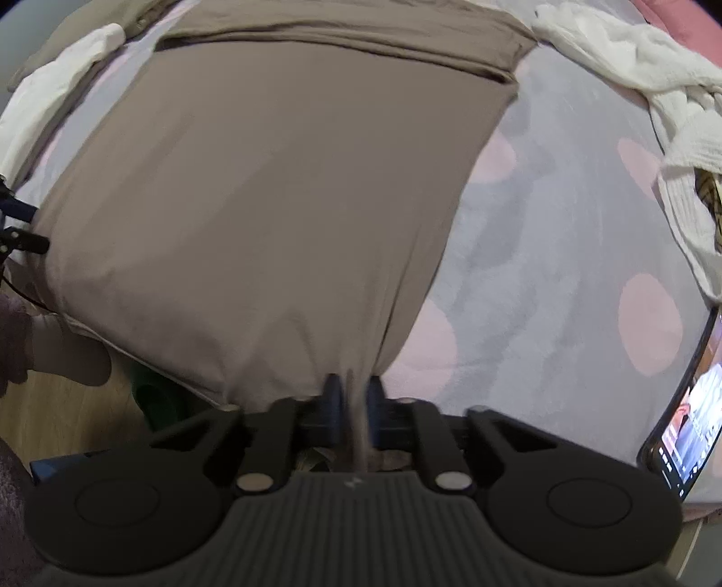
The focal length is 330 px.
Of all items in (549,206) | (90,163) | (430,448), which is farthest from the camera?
(90,163)

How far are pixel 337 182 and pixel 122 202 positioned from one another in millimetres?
171

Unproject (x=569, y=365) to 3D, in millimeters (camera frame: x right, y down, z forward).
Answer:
(120, 34, 162)

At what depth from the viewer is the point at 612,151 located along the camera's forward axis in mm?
206

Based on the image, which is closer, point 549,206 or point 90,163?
point 549,206

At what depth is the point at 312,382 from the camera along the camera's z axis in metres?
0.17

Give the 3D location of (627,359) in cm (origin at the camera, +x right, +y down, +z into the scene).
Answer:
(16.9, 3.4, 15.9)

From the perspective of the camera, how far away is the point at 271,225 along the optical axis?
0.19 m

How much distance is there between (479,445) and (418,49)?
30.7 cm

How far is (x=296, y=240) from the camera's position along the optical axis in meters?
0.19

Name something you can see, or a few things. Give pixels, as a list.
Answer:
- phone (686, 415)

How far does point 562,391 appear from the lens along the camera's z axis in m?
0.16

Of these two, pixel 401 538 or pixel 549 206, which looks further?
pixel 549 206

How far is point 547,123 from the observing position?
0.704 ft

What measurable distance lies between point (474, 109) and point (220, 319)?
8.94 inches

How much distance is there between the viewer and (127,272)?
193mm

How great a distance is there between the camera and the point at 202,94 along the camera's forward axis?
0.23 meters
